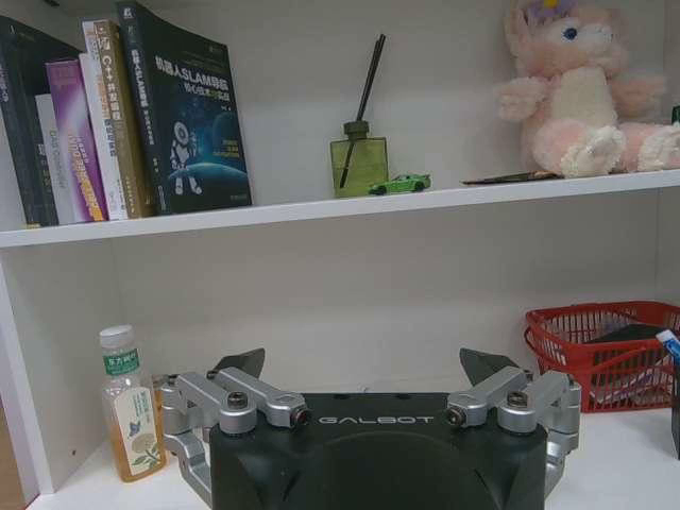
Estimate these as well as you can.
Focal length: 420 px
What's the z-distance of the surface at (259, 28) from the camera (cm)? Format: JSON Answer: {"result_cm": 66.2}
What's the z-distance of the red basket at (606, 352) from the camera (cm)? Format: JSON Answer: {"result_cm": 57.5}
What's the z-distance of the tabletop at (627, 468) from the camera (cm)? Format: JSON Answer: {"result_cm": 49.5}
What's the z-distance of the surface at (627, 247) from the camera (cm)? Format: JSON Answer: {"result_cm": 72.8}
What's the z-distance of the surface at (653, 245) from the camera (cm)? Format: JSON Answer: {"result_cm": 72.9}
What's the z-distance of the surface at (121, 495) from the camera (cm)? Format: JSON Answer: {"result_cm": 52.9}
